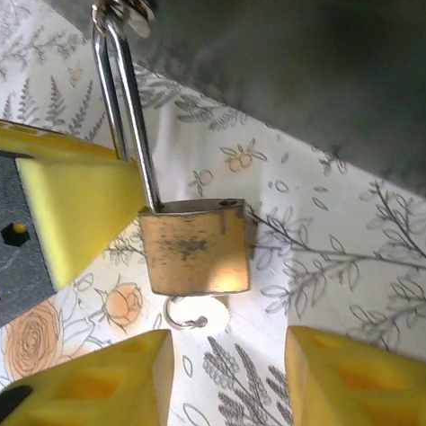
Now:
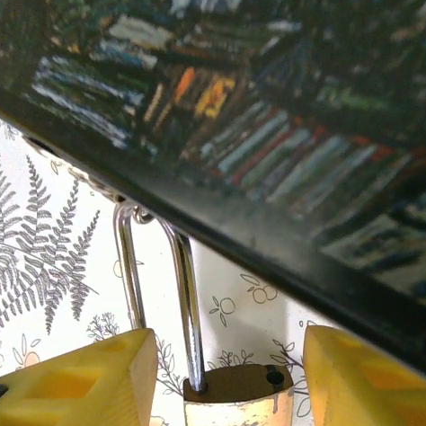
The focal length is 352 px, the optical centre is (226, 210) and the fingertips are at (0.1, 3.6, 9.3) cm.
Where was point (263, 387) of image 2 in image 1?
[213, 206]
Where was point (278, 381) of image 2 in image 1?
[229, 204]
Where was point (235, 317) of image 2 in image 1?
[211, 187]
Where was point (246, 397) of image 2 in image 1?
[194, 210]
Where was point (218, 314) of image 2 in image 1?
[196, 185]
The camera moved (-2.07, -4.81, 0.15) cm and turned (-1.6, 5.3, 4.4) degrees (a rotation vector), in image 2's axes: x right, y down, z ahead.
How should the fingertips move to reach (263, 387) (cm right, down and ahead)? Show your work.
Match in image 1: (213, 206)
Lens distortion: small
With the camera's turn undone = (213, 206) rotated by (1.6, -5.3, -4.4) degrees = (180, 198)
Shift in y = 198 - 387 = -189 px
Pixels from centre = 198 - 210 = -12 px
Depth = (focal length × move down - pixels from centre × move ahead) / shift = (352 × (-4.81) - (-12) × 0.15) / (-189) = (-1693.12 - (-1.8)) / (-189) = -1691.32 / (-189) = 8.9 cm
Right of the camera = (x - centre x) × depth / focal length = (263 - 226) × 8.9 / 352 = 0.9 cm
Down from the camera = (y - centre y) × depth / focal length = (387 - 210) × 8.9 / 352 = 4.5 cm
From the fingertips = (right, down, depth) - fingertips = (0.9, 4.5, 8.9) - (0.1, 3.6, 9.3) = (0.8, 0.9, -0.4) cm
Between the fingers? yes
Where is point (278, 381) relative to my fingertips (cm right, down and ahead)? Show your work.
Match in image 1: (229, 204)
Lens distortion: small
With the camera's turn undone = (229, 204) rotated by (1.6, -5.3, -4.4) degrees = (196, 195)
Shift in y = 195 - 381 = -186 px
Pixels from centre = 195 - 210 = -15 px
Depth = (focal length × move down - pixels from centre × move ahead) / shift = (352 × (-4.81) - (-15) × 0.15) / (-186) = (-1693.12 - (-2.25)) / (-186) = -1690.87 / (-186) = 9.1 cm
Right of the camera = (x - centre x) × depth / focal length = (278 - 226) × 9.1 / 352 = 1.3 cm
Down from the camera = (y - centre y) × depth / focal length = (381 - 210) × 9.1 / 352 = 4.4 cm
From the fingertips = (right, down, depth) - fingertips = (1.3, 4.4, 9.1) - (0.1, 3.6, 9.3) = (1.2, 0.8, -0.2) cm
Between the fingers? yes
